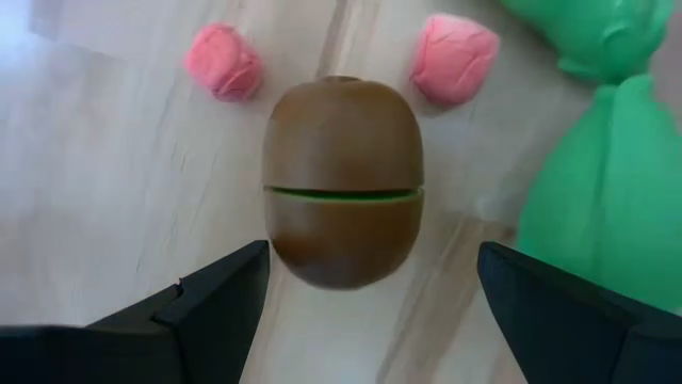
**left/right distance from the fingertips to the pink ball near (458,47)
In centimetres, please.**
2.9 cm to the right

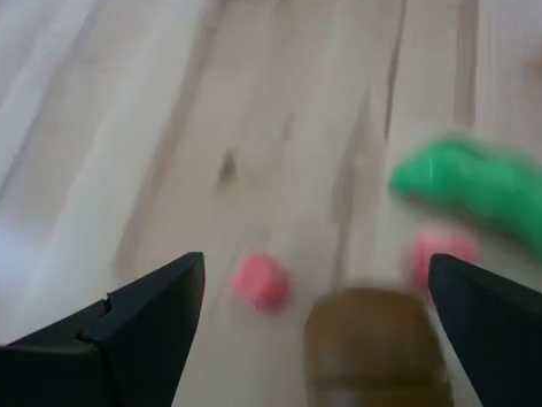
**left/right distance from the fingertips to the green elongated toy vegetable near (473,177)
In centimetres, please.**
7.9 cm to the right

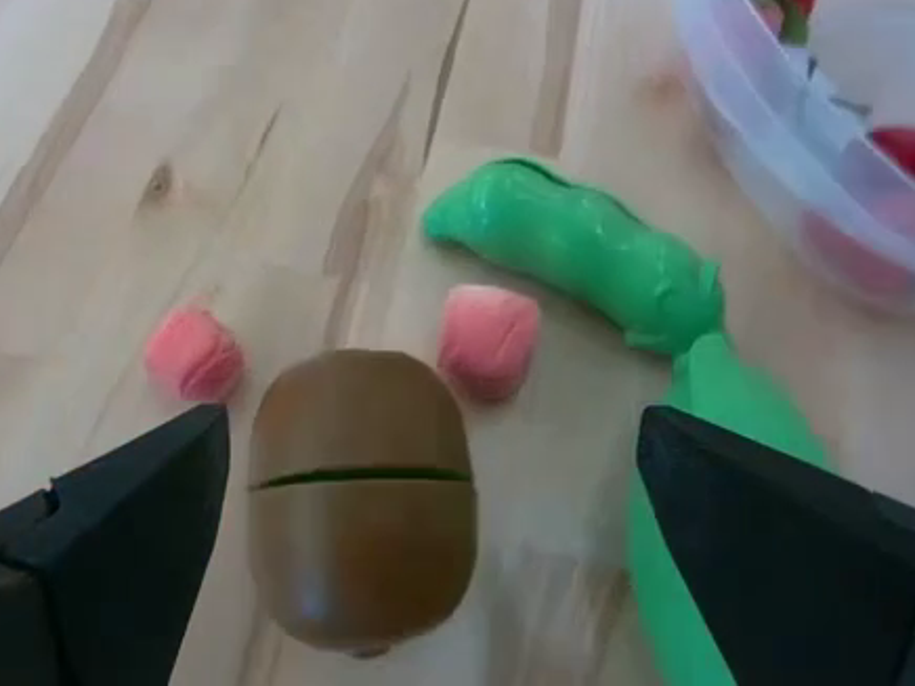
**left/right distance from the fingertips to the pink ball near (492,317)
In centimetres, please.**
2.4 cm to the right

